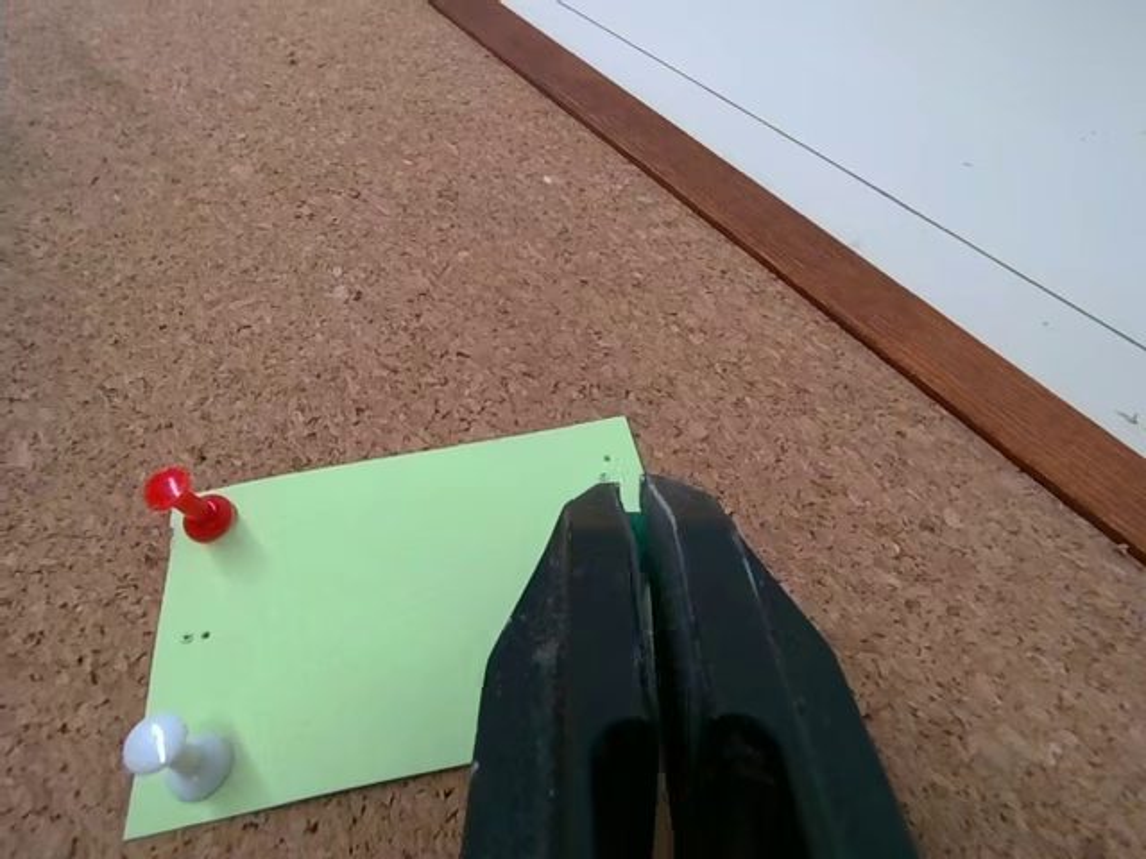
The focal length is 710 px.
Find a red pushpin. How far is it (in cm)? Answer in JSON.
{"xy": [179, 501], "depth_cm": 10.0}
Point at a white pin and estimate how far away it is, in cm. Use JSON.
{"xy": [165, 754], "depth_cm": 8.3}
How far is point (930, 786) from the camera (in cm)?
9.0
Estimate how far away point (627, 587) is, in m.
0.070
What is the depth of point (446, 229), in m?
0.155
